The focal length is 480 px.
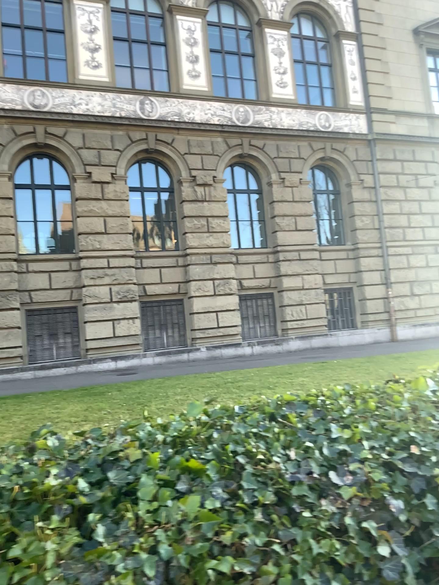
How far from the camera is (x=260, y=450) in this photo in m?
1.46

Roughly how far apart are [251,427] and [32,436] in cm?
73

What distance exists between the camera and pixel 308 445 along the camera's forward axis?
150 cm

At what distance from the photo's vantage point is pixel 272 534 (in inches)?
46.9

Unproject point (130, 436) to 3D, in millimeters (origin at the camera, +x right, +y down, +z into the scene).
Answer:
(-299, 511, 1645)

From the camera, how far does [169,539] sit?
1144 mm

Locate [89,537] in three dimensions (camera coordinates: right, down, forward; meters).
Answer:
(-0.31, 0.60, 1.15)

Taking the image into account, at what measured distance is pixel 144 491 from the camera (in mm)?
1283

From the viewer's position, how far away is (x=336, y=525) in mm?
1245

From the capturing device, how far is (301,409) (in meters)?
1.76

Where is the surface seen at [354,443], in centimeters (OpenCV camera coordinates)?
(43, 49, 152)

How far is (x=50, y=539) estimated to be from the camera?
1117 mm

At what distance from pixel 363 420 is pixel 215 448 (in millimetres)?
552

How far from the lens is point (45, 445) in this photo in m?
1.51

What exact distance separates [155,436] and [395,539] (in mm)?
767
